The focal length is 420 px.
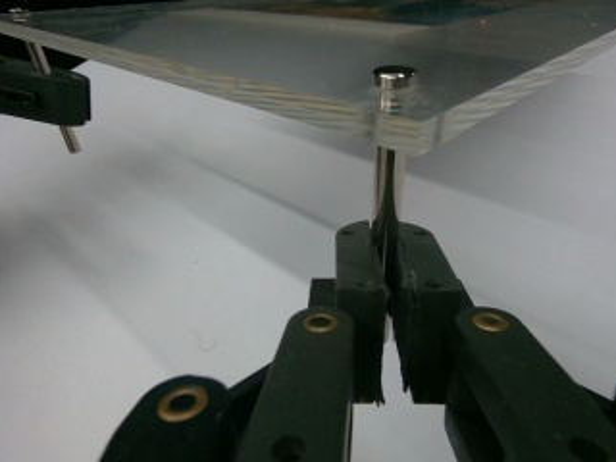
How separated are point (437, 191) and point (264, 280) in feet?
0.33

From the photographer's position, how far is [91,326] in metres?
0.23

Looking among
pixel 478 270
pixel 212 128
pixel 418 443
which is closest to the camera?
pixel 418 443

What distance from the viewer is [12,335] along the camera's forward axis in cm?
24.5

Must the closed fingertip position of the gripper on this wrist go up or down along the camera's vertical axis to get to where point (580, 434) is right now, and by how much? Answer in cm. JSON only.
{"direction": "down", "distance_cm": 1.7}

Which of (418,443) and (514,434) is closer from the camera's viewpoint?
(514,434)

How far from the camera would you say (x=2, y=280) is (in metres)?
0.28

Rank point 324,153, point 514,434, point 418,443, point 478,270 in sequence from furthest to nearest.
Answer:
1. point 324,153
2. point 478,270
3. point 418,443
4. point 514,434

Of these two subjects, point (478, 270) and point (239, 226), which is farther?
point (239, 226)

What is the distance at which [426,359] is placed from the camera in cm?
7.4

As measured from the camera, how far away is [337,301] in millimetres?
79

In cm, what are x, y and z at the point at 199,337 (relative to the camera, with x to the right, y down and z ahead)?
(-5.1, 5.1, 20.3)

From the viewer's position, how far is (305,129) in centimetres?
28.9

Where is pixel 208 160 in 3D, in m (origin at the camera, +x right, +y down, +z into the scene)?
(-0.068, -0.049, 0.300)

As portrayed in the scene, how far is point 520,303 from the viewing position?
0.16 m

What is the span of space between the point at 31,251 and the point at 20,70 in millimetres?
125

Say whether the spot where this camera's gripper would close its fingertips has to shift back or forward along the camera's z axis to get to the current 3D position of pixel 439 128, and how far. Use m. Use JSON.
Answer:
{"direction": "back", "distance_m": 0.047}

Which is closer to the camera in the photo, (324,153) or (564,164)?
(564,164)

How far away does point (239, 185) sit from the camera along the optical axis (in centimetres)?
27.0

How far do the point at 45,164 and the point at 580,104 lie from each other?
1.321ft

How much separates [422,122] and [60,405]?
0.22 meters

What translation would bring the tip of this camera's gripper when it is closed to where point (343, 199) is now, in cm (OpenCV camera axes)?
(0.2, -2.4, 12.3)

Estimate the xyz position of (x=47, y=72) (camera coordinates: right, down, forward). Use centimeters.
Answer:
(-13.2, -8.1, 22.3)

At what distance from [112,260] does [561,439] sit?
26.0 cm

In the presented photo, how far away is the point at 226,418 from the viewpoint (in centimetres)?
5.6

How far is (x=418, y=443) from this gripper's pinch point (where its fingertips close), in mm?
78

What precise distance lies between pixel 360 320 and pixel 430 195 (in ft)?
0.50
